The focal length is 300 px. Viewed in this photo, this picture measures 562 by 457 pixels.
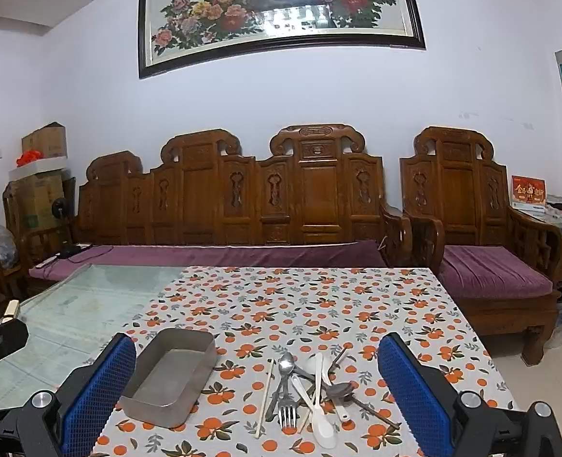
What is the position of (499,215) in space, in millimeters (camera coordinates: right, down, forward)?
(1271, -103, 1384)

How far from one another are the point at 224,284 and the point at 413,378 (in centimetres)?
84.1

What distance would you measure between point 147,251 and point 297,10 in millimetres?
1718

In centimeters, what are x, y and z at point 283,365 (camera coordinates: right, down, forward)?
(0.8, 23.9, 48.4)

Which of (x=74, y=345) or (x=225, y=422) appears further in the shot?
(x=74, y=345)

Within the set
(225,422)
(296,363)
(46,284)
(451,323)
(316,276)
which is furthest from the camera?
(46,284)

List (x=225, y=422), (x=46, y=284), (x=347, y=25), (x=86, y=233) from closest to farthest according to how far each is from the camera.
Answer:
(x=225, y=422) → (x=46, y=284) → (x=347, y=25) → (x=86, y=233)

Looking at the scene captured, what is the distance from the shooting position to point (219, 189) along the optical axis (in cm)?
170.3

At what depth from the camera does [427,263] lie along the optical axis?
1091 mm

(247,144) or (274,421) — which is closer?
(274,421)

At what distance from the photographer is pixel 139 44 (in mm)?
1621

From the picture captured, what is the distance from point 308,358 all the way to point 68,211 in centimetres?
200.5

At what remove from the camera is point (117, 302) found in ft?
2.57

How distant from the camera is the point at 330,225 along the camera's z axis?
1584 millimetres

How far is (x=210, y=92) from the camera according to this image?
1.66m

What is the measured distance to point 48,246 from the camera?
1.59m

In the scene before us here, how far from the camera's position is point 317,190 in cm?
160.4

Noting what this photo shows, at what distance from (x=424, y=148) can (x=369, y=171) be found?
0.36m

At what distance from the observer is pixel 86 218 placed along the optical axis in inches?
74.49

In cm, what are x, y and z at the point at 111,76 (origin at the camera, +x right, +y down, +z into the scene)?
(-121.0, -116.2, 172.1)

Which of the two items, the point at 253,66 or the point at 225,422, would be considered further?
the point at 253,66

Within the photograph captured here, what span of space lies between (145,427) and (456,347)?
602 mm

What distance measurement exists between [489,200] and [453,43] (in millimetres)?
966
